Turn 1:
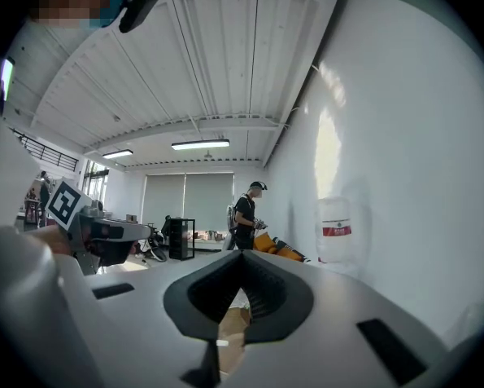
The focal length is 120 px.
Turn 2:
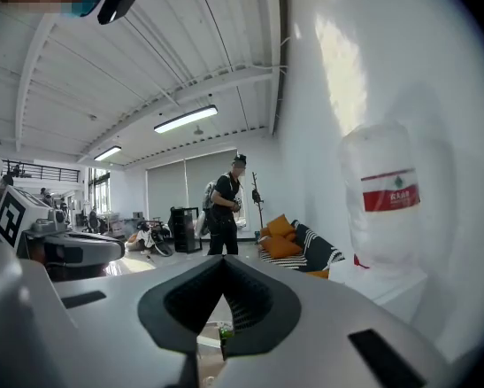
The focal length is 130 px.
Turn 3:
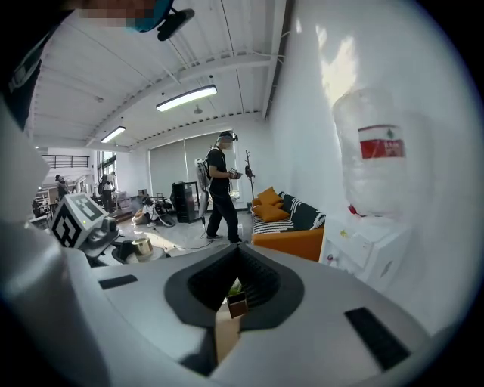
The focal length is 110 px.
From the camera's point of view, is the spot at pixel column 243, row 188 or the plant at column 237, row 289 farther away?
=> the spot at pixel column 243, row 188
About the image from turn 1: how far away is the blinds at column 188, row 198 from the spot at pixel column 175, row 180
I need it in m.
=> 0.79 m
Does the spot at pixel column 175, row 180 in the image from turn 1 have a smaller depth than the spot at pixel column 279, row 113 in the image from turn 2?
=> no
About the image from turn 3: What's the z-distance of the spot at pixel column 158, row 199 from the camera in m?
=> 3.35 m
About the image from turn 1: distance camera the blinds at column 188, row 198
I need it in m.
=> 3.83 m
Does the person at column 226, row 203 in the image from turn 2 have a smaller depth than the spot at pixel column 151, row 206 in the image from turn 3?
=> yes
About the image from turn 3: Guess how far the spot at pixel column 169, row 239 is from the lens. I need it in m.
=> 1.87 m
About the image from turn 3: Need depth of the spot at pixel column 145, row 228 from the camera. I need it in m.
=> 2.33 m
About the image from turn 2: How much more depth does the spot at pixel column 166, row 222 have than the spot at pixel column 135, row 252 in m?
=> 1.18 m
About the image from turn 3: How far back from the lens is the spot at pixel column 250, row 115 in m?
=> 2.97 m
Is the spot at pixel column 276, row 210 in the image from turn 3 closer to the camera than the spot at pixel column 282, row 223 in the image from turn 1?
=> yes
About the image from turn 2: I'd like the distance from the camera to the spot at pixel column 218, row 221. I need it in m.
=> 1.60 m
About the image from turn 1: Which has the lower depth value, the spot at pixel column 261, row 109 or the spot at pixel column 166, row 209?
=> the spot at pixel column 261, row 109
